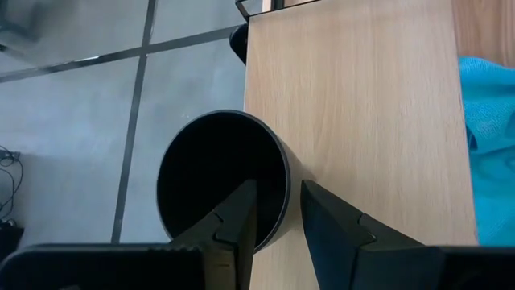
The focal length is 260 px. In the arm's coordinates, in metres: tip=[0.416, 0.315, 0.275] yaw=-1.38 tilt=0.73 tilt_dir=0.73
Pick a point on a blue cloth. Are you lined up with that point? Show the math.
Blue cloth: at (487, 79)
Going straight down, the gripper lands at: (336, 204)
Offset right in the image ≈ 0.166 m
Offset up in the image ≈ 0.143 m
Image right, in the arm's axes = (cos(yaw), sin(yaw)) = (cos(-1.38), sin(-1.38)) = (0.190, -0.982)
Image up, in the arm's axes = (-sin(yaw), cos(yaw)) = (0.982, 0.190)
Move = offset right × image right + offset up × image up = 0.166 × (0.190, -0.982) + 0.143 × (0.982, 0.190) = (0.172, -0.136) m
New position = tip + move = (0.416, 0.315) + (0.172, -0.136) = (0.588, 0.179) m
Length of the move = √(0.172² + (-0.136)²) = 0.219 m
Lined up (within 0.02 m)? 0.219 ≥ 0.02, so no
